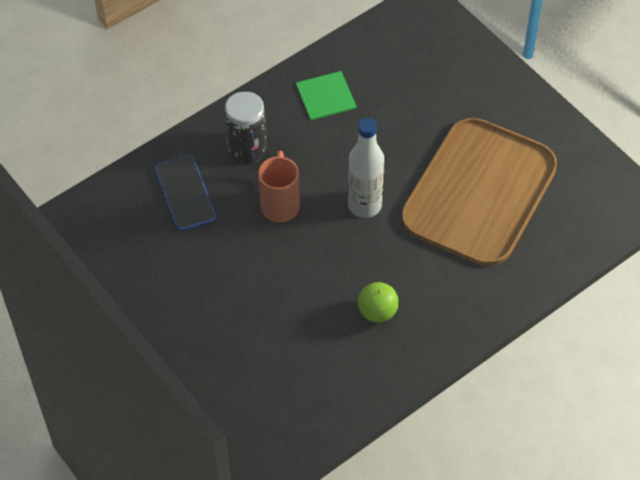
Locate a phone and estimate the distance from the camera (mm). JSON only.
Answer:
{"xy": [185, 193], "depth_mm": 2791}

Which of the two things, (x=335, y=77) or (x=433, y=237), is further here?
(x=335, y=77)

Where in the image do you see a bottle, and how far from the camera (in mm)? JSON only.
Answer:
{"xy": [365, 172], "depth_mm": 2655}

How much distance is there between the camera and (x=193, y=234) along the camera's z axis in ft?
9.03

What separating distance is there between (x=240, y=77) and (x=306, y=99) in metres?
1.17

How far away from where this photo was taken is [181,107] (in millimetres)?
4002

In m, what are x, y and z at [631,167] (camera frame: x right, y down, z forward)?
(0.566, -0.132, 2.829)

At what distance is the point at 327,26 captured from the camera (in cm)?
415.1

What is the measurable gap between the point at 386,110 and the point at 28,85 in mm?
1451

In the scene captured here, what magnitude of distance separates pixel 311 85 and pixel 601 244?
62.3cm

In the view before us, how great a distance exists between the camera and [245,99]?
9.040 ft

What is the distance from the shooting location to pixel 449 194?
2.79 m

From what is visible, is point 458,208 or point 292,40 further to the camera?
point 292,40

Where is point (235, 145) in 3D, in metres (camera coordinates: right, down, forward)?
(-0.152, -0.170, 2.792)

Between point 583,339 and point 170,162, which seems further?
point 583,339

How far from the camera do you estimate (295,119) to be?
113.86 inches

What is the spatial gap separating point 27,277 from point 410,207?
68.4cm

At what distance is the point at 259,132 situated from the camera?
2.77 metres

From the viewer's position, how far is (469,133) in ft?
9.41
